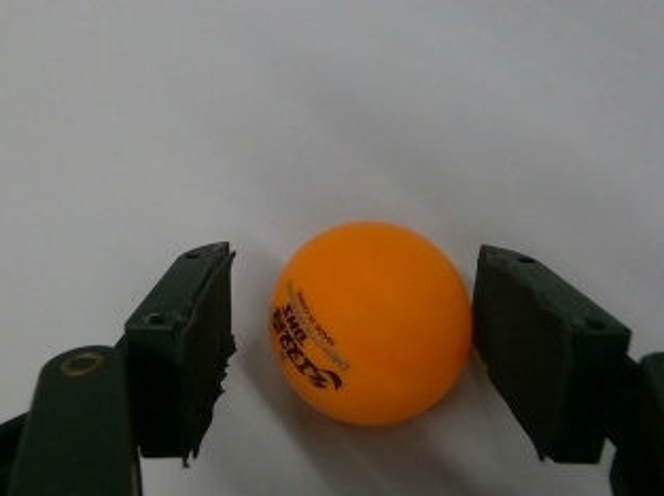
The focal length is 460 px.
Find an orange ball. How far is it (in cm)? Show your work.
Location: (372, 325)
Endpoints: (270, 324), (472, 324)
Span in pixels = 472 - 270 = 202 px
Physical span ≈ 3.6 cm
Depth = focal length · physical span / span in pixels = 460 · 3.6 / 202 = 8.2 cm
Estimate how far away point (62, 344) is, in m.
0.12
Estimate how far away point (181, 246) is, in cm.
12.2
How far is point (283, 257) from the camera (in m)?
0.12
